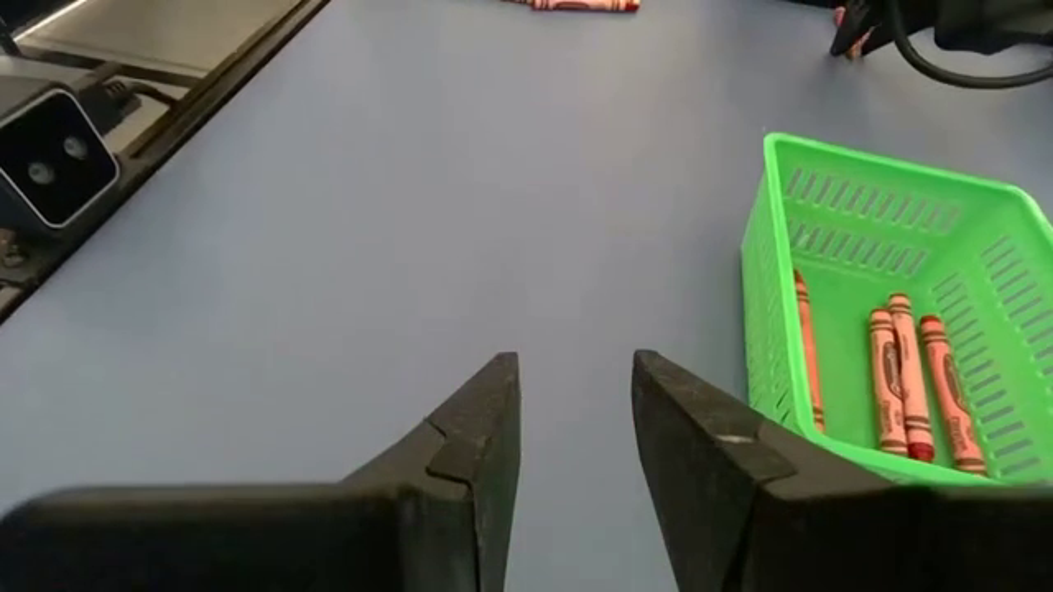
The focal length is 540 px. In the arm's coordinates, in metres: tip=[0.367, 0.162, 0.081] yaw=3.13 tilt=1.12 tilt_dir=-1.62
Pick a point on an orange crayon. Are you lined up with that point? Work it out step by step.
Orange crayon: at (933, 334)
Going straight down, the gripper lands at: (537, 535)
Gap right in the image ≈ 0.171 m
Gap up in the image ≈ 0.083 m
Image right, in the arm's axes = (cos(yaw), sin(yaw)) = (cos(3.13), sin(3.13)) = (-1.000, 0.012)
Image up, in the arm's axes = (-sin(yaw), cos(yaw)) = (-0.012, -1.000)
Move = gap right · image right + gap up · image up = 0.171 · (-1.000, 0.012) + 0.083 · (-0.012, -1.000) = (-0.172, -0.081) m
Goal = tip + move = (0.367, 0.162) + (-0.172, -0.081) = (0.195, 0.081) m
Distance to move = √((-0.172)² + (-0.081)²) = 0.190 m
Lined up (within 0.02 m)? 0.190 ≥ 0.02, so no
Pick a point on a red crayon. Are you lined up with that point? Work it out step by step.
Red crayon: at (915, 403)
Going straight down, the gripper lands at: (537, 535)
Gap right in the image ≈ 0.147 m
Gap up in the image ≈ 0.050 m
Image right, in the arm's axes = (cos(yaw), sin(yaw)) = (cos(3.13), sin(3.13)) = (-1.000, 0.012)
Image up, in the arm's axes = (-sin(yaw), cos(yaw)) = (-0.012, -1.000)
Move = gap right · image right + gap up · image up = 0.147 · (-1.000, 0.012) + 0.050 · (-0.012, -1.000) = (-0.148, -0.048) m
Goal = tip + move = (0.367, 0.162) + (-0.148, -0.048) = (0.219, 0.114) m
Distance to move = √((-0.148)² + (-0.048)²) = 0.156 m
Lined up (within 0.02 m)? 0.156 ≥ 0.02, so no
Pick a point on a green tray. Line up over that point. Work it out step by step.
Green tray: at (886, 224)
Going straight down, the gripper lands at: (537, 535)
Gap right in the image ≈ 0.159 m
Gap up in the image ≈ 0.129 m
Image right, in the arm's axes = (cos(yaw), sin(yaw)) = (cos(3.13), sin(3.13)) = (-1.000, 0.012)
Image up, in the arm's axes = (-sin(yaw), cos(yaw)) = (-0.012, -1.000)
Move = gap right · image right + gap up · image up = 0.159 · (-1.000, 0.012) + 0.129 · (-0.012, -1.000) = (-0.161, -0.127) m
Goal = tip + move = (0.367, 0.162) + (-0.161, -0.127) = (0.206, 0.035) m
Distance to move = √((-0.161)² + (-0.127)²) = 0.205 m
Lined up before moving (within 0.02 m)? 0.205 ≥ 0.02, so no
